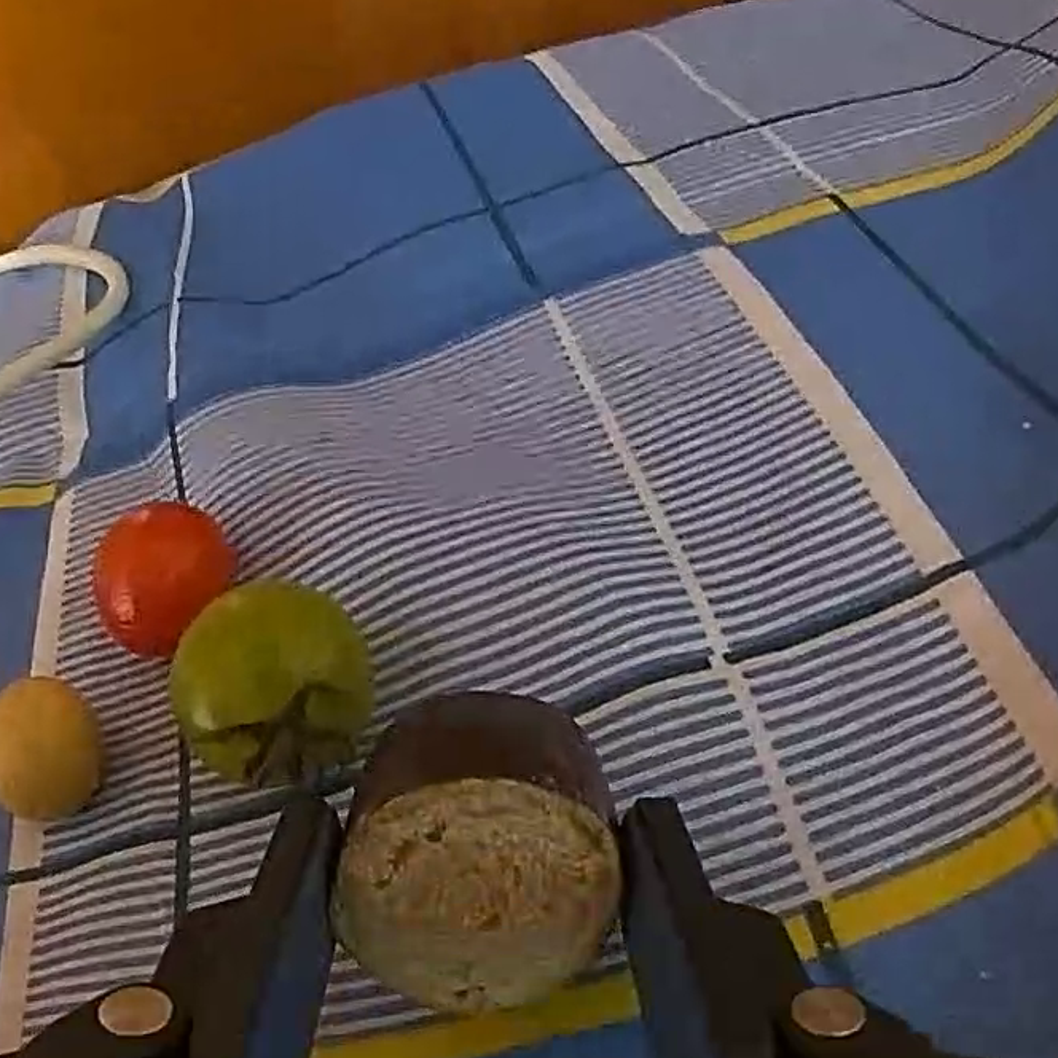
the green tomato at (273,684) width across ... 1.3 inches
